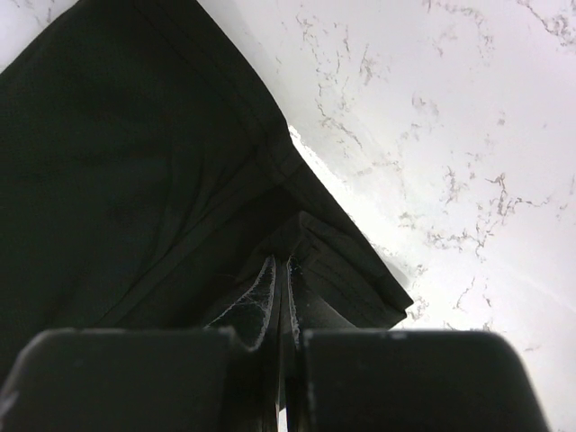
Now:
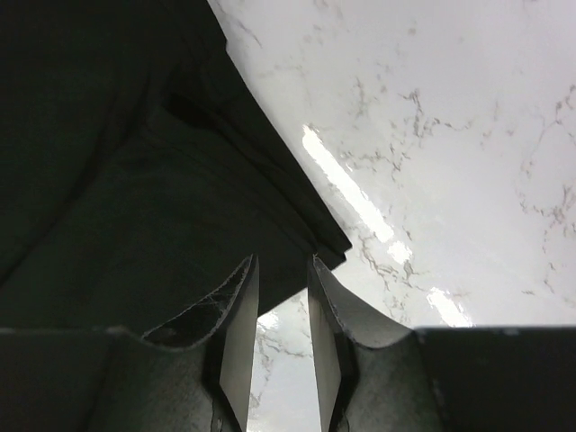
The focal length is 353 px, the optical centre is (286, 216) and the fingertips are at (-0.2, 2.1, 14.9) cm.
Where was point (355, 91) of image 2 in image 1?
[447, 179]
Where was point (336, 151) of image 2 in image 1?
[426, 235]
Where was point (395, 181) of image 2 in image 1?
[479, 256]
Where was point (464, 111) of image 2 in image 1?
[544, 188]
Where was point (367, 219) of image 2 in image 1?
[452, 292]
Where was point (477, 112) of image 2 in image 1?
[555, 189]
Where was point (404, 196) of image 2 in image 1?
[486, 269]
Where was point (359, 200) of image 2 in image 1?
[445, 276]
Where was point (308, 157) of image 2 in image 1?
[399, 243]
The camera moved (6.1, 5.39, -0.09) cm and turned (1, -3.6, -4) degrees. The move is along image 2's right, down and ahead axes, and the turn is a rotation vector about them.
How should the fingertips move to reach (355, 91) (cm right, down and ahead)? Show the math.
In image 1: (447, 179)
Lens distortion: small
Corrected for the turn = (447, 179) rotated by (-1, 3.6, 4) degrees = (476, 197)
Shift in x = 476 - 355 = 121 px
Pixels from centre = 476 - 286 = 190 px
Depth = (focal length * move right - pixels from centre * move ahead) / shift = (353 * 6.1 - 190 * (-0.09)) / 121 = (2153.3 - (-17.1)) / 121 = 2170.4 / 121 = 17.9 cm
Right of the camera = (x - centre x) * depth / focal length = (355 - 286) * 17.9 / 353 = 3.5 cm
Down from the camera = (y - centre y) * depth / focal length = (91 - 216) * 17.9 / 353 = -6.3 cm
From the fingertips = (right, down, depth) - fingertips = (3.5, -6.3, 17.9) - (-0.2, 2.1, 14.9) = (3.7, -8.4, 3.0) cm
If I closed now, would that point be between the fingertips? no
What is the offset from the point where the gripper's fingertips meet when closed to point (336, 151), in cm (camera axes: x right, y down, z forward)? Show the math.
In image 1: (426, 235)
Lens distortion: small
Corrected for the turn = (426, 235) rotated by (-1, 3.6, 4) degrees = (451, 253)
Shift in x = 451 - 336 = 115 px
Pixels from centre = 451 - 286 = 165 px
Depth = (focal length * move right - pixels from centre * move ahead) / shift = (353 * 6.1 - 165 * (-0.09)) / 115 = (2153.3 - (-14.85)) / 115 = 2168.15 / 115 = 18.9 cm
Right of the camera = (x - centre x) * depth / focal length = (336 - 286) * 18.9 / 353 = 2.7 cm
Down from the camera = (y - centre y) * depth / focal length = (151 - 216) * 18.9 / 353 = -3.5 cm
From the fingertips = (right, down, depth) - fingertips = (2.7, -3.5, 18.9) - (-0.2, 2.1, 14.9) = (2.9, -5.6, 4.0) cm
If I closed now, would that point be between the fingertips? no
